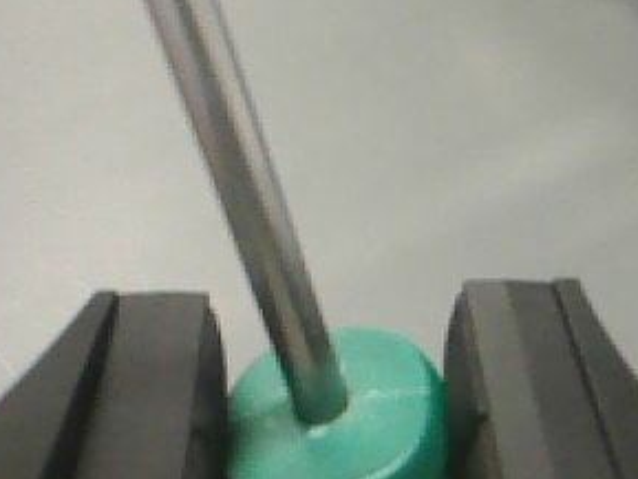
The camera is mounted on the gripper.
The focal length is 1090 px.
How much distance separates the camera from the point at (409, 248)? I'd say 157cm.
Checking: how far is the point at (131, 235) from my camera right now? 160cm or so.
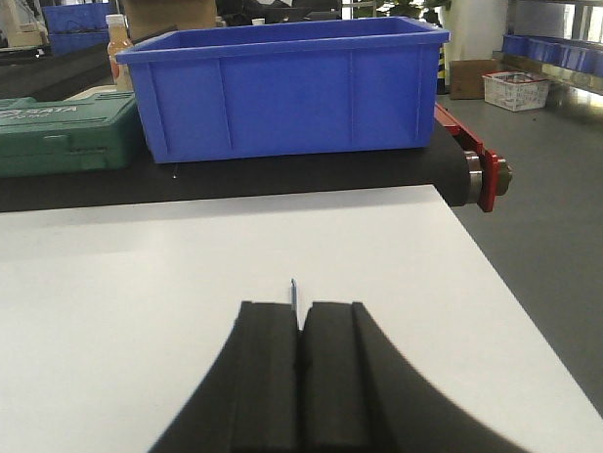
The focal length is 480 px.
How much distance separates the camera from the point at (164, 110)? I'd say 73cm.
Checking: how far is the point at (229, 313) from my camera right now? 48cm or so.
